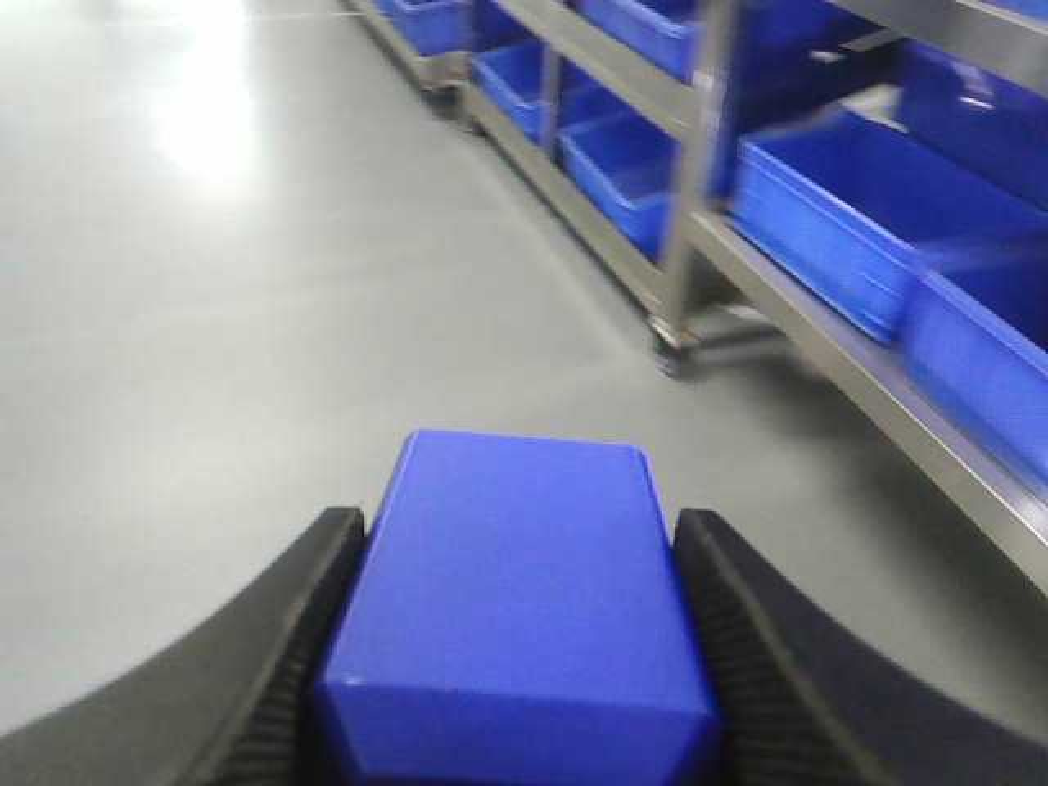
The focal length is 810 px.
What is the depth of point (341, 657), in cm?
9.4
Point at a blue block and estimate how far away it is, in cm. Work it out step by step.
Position in the image: (514, 645)
Edge pixels: (349, 605), (686, 612)
Size in the image = sqrt((686 - 349)^2 + (612 - 605)^2) = 337 px
True size: about 4.6 cm
Distance from the camera = focal length * true size / size in the image = 810 * 4.6 / 337 = 11.1 cm
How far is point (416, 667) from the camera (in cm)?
9.5
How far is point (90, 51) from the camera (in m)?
3.29
